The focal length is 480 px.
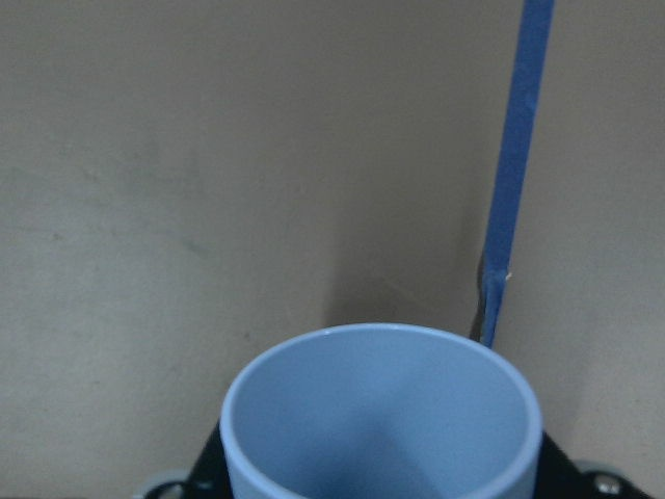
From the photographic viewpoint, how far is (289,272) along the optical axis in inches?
7.28

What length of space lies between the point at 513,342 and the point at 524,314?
12 millimetres

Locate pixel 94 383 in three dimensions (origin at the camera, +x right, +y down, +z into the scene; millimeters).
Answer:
(-97, 54, 195)

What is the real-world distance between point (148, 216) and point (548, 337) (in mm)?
161

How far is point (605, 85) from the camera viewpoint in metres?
0.170

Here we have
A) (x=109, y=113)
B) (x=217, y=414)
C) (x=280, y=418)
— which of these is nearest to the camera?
(x=280, y=418)

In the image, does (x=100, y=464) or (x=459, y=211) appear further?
(x=100, y=464)

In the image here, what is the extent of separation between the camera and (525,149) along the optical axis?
6.88 inches

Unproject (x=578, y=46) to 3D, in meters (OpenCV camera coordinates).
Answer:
(0.085, -0.071, 0.167)

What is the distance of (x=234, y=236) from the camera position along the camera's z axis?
0.182m

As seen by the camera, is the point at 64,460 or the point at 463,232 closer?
the point at 463,232

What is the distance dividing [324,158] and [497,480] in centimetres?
11.5

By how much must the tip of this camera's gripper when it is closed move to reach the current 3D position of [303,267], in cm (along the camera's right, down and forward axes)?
(-2.3, -5.1, 2.4)

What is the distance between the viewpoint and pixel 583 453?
200 millimetres

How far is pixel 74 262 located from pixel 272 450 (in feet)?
0.352

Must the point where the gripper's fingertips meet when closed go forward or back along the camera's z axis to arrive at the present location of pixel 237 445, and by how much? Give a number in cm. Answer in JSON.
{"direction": "back", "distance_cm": 4.3}

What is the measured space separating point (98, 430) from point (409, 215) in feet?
0.509

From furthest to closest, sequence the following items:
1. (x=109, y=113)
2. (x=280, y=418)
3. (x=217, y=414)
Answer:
(x=217, y=414)
(x=109, y=113)
(x=280, y=418)

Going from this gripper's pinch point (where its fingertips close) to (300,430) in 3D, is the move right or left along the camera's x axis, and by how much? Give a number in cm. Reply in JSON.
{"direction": "left", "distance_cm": 2.2}

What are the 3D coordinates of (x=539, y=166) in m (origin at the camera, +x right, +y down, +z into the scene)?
(0.075, -0.030, 0.176)

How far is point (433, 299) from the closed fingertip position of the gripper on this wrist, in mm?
53

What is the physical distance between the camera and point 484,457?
13.9 centimetres

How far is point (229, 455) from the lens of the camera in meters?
0.114

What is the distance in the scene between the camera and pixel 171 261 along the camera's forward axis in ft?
0.605

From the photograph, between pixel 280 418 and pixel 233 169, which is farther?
pixel 233 169

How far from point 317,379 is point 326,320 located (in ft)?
0.138

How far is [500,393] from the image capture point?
14.3 centimetres
